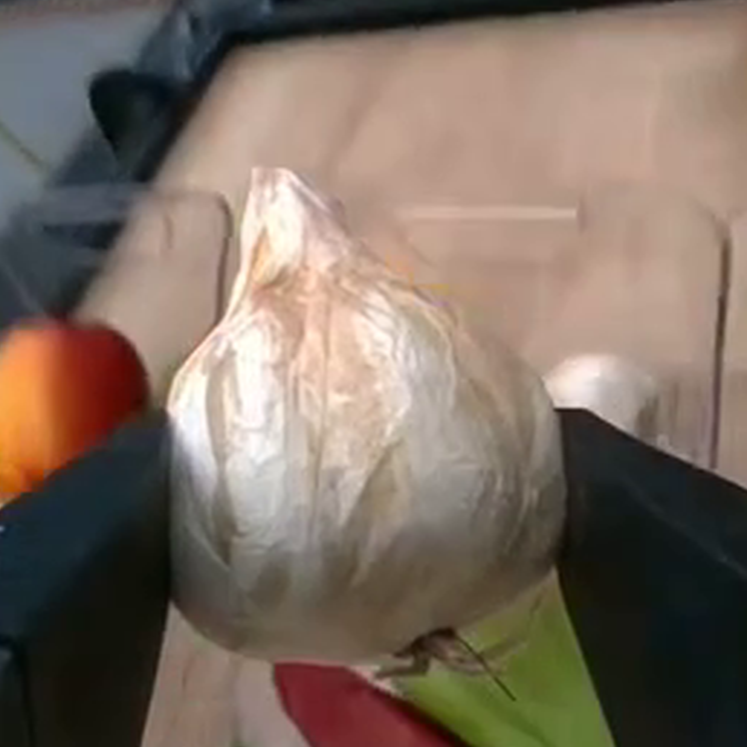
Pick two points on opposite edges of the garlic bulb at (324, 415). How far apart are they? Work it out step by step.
Real span ≈ 4.2 cm
Endpoints: (169, 415), (554, 415)
Span in pixels = 554 - 169 = 385 px
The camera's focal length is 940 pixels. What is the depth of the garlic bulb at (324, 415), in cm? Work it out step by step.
Depth = focal length * real span / span in pixels = 940 * 4.2 / 385 = 10.3 cm
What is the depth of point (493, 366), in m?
0.104
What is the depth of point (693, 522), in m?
0.075
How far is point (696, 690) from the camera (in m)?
0.073
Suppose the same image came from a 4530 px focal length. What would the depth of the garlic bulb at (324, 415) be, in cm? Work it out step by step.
Depth = focal length * real span / span in pixels = 4530 * 4.2 / 385 = 49.4 cm
